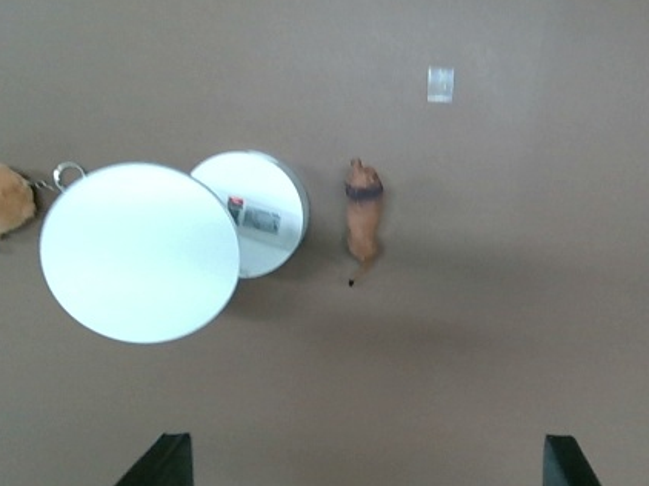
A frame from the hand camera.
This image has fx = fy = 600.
**Question:** Operator question: is the lion statue on the right of the gripper?
(A) No
(B) Yes
**Answer:** (A) No

**Question:** In this camera frame, is the lion statue above or below where the gripper is pointing, i.e. should it move up or down?
(A) up
(B) down
**Answer:** (A) up

**Question:** How far must the jaws travel forward to reach the level of the lion statue?
(A) 227 mm
(B) 604 mm
(C) 986 mm
(D) 371 mm
**Answer:** (D) 371 mm

